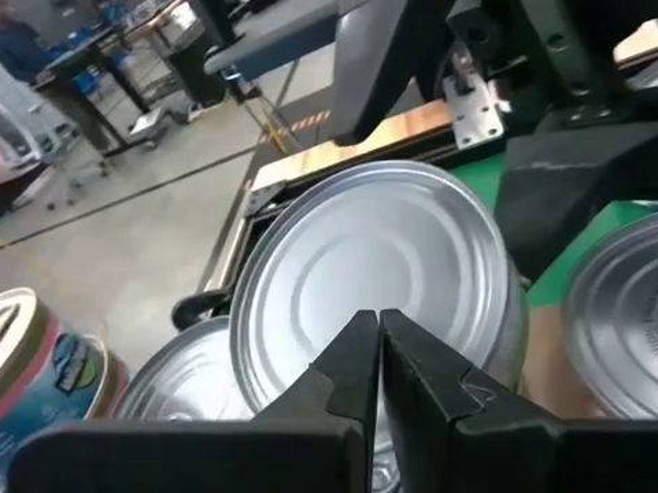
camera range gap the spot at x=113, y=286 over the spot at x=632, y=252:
240 cm.
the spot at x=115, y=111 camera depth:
438 cm.
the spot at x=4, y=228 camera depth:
423 cm.
